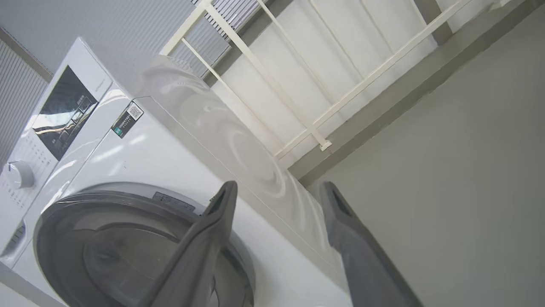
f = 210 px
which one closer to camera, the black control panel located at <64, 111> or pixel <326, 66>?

black control panel located at <64, 111>

